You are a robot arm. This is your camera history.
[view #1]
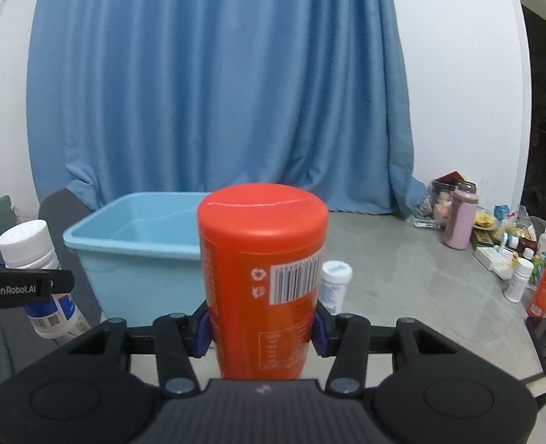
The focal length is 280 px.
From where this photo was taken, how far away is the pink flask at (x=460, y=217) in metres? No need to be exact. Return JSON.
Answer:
{"value_m": 0.64}
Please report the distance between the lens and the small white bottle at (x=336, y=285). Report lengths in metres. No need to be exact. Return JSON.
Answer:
{"value_m": 0.41}
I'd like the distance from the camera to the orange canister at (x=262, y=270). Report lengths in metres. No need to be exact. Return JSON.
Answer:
{"value_m": 0.08}
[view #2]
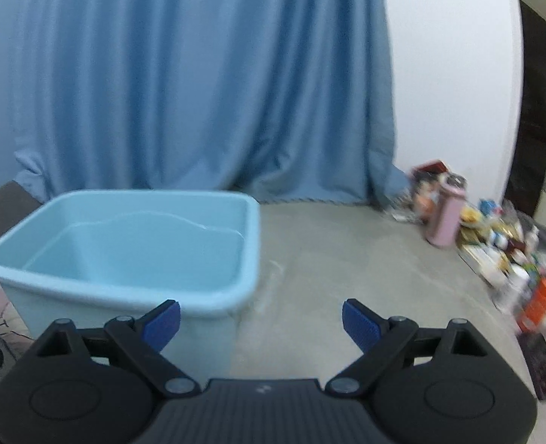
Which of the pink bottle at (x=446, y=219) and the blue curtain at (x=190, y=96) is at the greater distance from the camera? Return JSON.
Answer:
{"value": "blue curtain"}
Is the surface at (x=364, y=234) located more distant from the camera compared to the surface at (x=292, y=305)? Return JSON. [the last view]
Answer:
{"value": true}
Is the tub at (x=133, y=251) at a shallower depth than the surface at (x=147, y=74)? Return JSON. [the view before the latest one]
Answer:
{"value": true}
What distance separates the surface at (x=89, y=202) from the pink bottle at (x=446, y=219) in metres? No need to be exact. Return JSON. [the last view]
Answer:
{"value_m": 0.74}
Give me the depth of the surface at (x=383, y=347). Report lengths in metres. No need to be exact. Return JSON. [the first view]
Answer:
{"value_m": 0.09}
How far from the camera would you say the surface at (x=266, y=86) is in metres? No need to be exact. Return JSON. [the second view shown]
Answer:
{"value_m": 0.69}
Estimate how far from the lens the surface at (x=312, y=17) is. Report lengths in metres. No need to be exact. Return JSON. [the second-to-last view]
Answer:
{"value_m": 0.70}
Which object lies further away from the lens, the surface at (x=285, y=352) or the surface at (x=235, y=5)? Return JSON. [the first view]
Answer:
{"value": "surface at (x=235, y=5)"}
